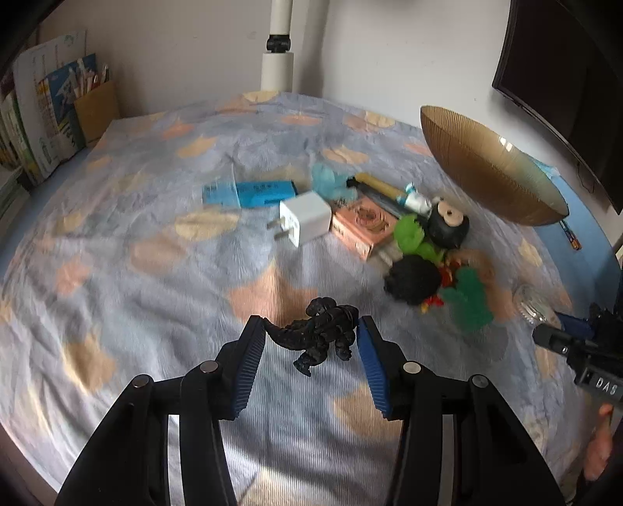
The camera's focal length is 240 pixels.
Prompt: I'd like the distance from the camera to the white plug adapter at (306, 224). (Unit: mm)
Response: Roughly 157mm.

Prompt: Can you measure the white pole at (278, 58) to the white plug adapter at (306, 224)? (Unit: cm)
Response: Estimated: 26.1cm.

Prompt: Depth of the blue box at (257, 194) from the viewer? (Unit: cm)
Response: About 18.3cm from the camera.

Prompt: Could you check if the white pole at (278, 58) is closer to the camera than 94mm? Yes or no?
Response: No.

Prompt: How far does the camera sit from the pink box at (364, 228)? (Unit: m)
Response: I'd estimate 0.163m.

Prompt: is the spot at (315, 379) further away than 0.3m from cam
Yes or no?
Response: No.

